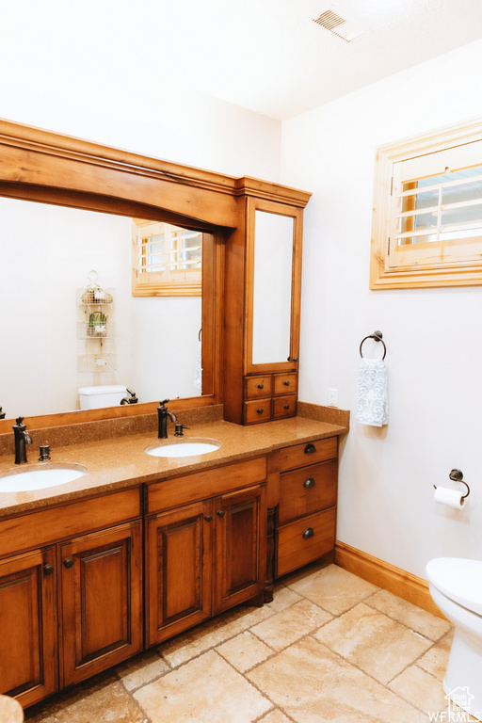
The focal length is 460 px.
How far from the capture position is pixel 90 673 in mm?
1669

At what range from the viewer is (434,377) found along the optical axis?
86.4 inches

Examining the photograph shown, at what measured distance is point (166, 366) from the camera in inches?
95.0

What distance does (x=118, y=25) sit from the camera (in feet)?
6.44

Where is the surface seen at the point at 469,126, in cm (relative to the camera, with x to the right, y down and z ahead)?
(99, -102, 202)

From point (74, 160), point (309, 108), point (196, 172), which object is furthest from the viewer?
point (309, 108)

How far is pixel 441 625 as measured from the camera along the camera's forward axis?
2131 mm

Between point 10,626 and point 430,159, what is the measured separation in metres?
2.52

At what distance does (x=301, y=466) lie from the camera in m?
2.42

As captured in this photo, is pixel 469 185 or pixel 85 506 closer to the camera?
pixel 85 506

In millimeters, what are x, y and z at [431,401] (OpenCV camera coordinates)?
(909, 191, 2213)

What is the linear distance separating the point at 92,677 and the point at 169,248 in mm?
1899

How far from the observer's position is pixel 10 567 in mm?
1472

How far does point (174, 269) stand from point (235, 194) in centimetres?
52

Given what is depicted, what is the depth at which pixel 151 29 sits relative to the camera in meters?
1.99

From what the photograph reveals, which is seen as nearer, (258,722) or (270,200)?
(258,722)

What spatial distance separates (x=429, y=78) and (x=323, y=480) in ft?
6.75

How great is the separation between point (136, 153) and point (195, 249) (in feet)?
1.86

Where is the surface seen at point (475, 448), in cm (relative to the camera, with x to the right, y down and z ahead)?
(104, 39, 206)

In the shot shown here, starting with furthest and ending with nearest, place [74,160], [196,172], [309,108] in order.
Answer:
[309,108]
[196,172]
[74,160]

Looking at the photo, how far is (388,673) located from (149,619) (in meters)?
0.97

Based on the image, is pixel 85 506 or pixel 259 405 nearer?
pixel 85 506

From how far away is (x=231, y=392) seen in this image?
8.48ft
